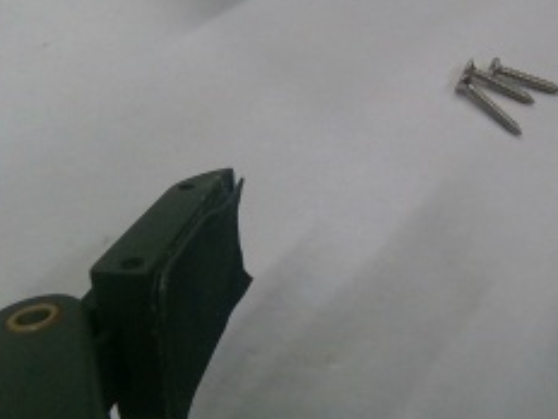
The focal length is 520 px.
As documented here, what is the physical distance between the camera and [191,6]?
170 millimetres

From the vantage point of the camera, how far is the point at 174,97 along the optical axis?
15.3 centimetres

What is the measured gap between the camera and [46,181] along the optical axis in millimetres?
140

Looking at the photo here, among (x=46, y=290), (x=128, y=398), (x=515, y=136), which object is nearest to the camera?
(x=128, y=398)

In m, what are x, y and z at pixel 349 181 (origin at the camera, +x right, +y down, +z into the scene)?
(0.020, -0.008, 0.141)

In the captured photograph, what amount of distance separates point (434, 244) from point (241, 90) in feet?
0.232

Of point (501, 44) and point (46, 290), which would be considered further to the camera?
point (501, 44)

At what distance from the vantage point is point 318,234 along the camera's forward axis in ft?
0.439

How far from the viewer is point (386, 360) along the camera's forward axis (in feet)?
0.391

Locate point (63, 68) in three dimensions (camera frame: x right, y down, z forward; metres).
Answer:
(-0.060, -0.040, 0.157)

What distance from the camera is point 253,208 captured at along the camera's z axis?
13.7cm

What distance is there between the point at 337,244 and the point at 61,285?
65mm

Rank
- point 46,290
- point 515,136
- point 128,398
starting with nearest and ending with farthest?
point 128,398 → point 46,290 → point 515,136

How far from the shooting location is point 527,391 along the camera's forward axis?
0.115m

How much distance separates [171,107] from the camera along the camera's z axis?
0.498 feet

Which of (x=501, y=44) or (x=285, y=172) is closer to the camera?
(x=285, y=172)

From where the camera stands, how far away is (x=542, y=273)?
129 mm

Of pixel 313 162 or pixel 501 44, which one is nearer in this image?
pixel 313 162

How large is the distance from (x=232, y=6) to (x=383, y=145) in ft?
0.228

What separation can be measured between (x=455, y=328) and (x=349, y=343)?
26mm

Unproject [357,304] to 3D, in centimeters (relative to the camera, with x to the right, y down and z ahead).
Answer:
(1.9, 2.3, 12.5)

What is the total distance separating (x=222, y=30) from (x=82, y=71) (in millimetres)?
42

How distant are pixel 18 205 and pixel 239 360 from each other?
6.6cm
